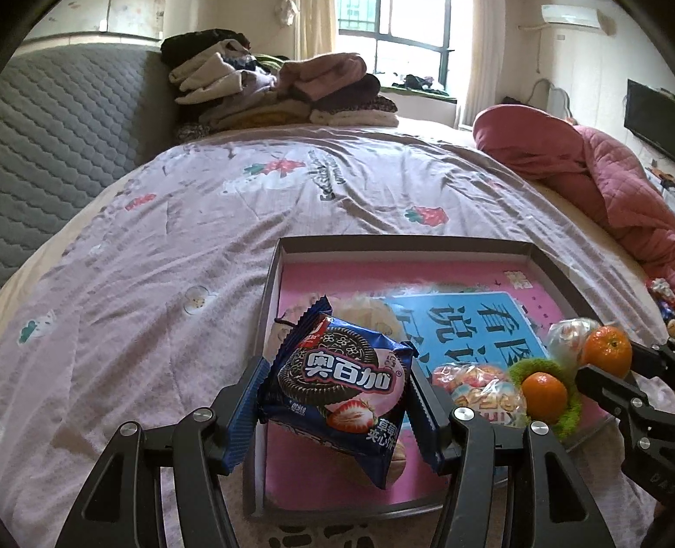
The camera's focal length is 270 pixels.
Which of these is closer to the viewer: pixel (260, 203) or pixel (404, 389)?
pixel (404, 389)

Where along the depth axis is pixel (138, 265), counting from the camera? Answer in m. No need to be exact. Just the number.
0.25

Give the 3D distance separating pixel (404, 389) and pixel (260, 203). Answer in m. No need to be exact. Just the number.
0.33

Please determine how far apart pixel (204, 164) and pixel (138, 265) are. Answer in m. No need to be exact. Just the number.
0.36

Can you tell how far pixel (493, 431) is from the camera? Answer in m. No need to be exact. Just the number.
0.06

